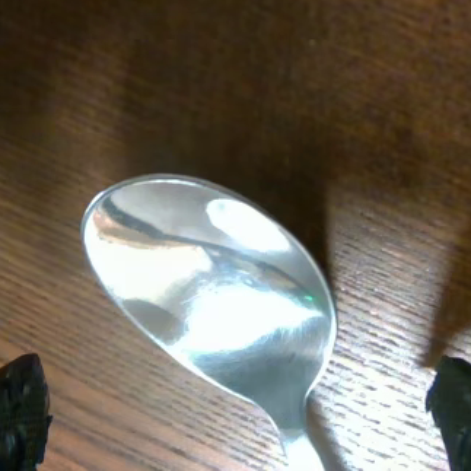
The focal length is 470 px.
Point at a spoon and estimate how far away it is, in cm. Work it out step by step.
Location: (210, 276)
Opposite edges: (113, 188), (318, 376)
Size in pixels = √((318 − 113)² + (376 − 188)²) = 278 px
True size ≈ 6.0 cm
Distance = focal length × true size ÷ size in pixels = 470 × 6.0 ÷ 278 = 10.1 cm
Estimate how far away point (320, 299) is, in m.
0.098
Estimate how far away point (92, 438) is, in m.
0.129
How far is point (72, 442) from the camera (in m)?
0.131
